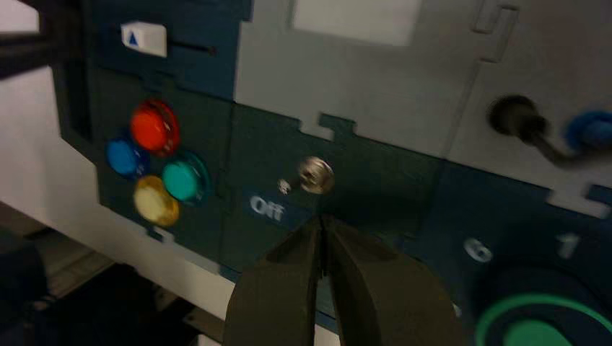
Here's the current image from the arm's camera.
> From this vantage point, how far off is pixel [67, 71]? Round it.
19 centimetres
> Is pixel [494, 68] less than 20 centimetres away from where the picture was taken?
yes
> As seen in the photo, which lies farther from the camera: pixel [203, 199] or pixel [186, 16]?
pixel [203, 199]
> how far between pixel [186, 16] and pixel [246, 278]
Round it.
13 centimetres
> what depth is pixel [45, 210] at
Round it.
44 centimetres
> Can you estimate how far pixel [45, 210] is from pixel [67, 71]? Round it.
35 centimetres
> Find out if pixel [571, 65] is farther than 20 centimetres from the camera
no
> Depth of pixel [246, 278] from the viewer? Round it.
8 centimetres
